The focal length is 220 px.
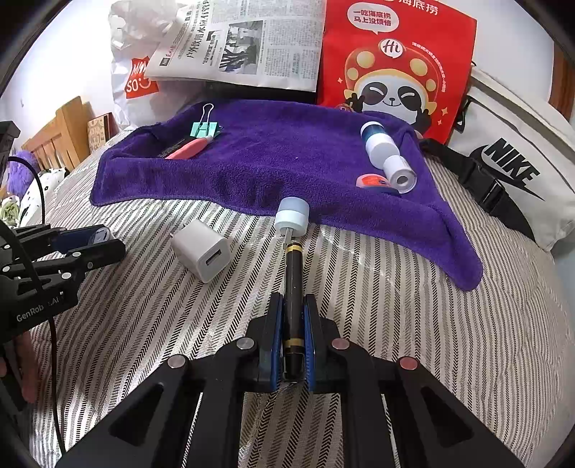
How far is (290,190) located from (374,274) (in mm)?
82

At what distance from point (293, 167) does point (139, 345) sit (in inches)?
7.94

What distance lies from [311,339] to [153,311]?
102 mm

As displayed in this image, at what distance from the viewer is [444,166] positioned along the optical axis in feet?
0.90

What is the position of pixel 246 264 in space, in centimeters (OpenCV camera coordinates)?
(-3.0, 1.3, 14.5)

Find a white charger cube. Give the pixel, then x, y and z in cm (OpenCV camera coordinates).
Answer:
(201, 250), at (-5.2, 0.4, 12.0)

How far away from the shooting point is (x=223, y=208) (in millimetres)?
178

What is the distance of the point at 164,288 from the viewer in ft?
0.42

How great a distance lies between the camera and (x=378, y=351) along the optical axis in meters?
0.11

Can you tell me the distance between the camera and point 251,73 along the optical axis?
0.26 metres

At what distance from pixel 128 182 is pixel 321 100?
292 millimetres

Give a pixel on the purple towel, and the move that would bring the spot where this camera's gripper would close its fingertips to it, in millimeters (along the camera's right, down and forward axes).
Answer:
(287, 158), offset (-6, -128, 96)

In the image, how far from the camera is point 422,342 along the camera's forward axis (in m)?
0.11

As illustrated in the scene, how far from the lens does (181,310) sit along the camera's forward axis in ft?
0.39

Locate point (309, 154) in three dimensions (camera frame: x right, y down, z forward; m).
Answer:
(0.020, -0.100, 0.234)

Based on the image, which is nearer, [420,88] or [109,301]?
[109,301]

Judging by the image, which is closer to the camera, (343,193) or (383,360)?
(383,360)

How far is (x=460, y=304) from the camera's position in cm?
12.7

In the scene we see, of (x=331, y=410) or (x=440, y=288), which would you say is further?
(x=440, y=288)

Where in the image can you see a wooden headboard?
[61, 137]

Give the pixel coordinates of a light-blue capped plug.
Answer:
(291, 214)
